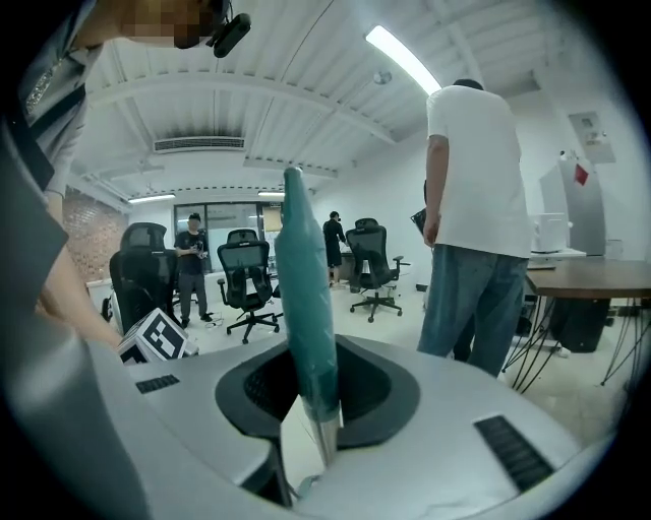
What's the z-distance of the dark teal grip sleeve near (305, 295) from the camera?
Close to 7.2 centimetres.
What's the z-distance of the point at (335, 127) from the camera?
Close to 207.2 centimetres.
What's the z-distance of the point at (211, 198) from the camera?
Close to 362.7 centimetres.
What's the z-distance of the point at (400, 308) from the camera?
Close to 169.1 centimetres.
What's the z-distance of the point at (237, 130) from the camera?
Close to 180.1 centimetres.
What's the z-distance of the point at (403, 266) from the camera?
Close to 224.3 centimetres.
